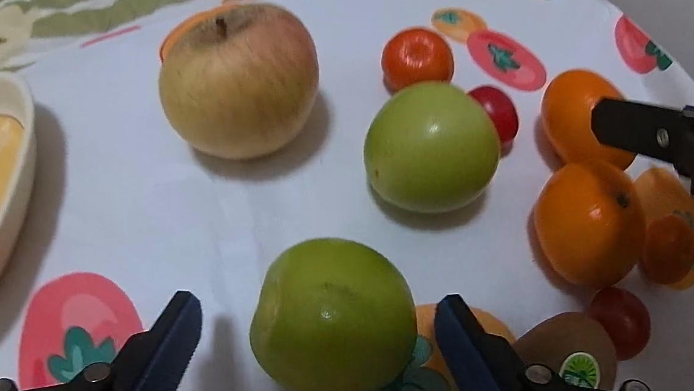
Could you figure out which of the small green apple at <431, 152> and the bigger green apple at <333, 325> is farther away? the small green apple
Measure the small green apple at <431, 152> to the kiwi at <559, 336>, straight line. 8.1 centimeters
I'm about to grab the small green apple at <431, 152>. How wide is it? 5.1 centimeters
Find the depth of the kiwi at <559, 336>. 10.2 centimeters
